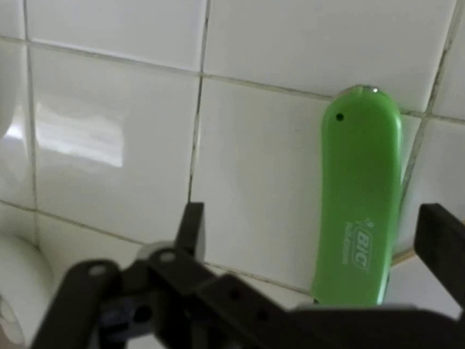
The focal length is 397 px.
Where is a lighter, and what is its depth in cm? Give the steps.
Pixel: (360, 194)
Endpoints: (320, 194), (401, 199)
Apparent span = √((401 - 320)² + (199 - 194)²) = 81 px
True span ≈ 3.7 cm
Distance = focal length × true span / apparent span = 397 × 3.7 / 81 = 18.1 cm
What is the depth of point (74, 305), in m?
0.094
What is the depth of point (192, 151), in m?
0.227
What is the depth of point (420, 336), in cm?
8.7
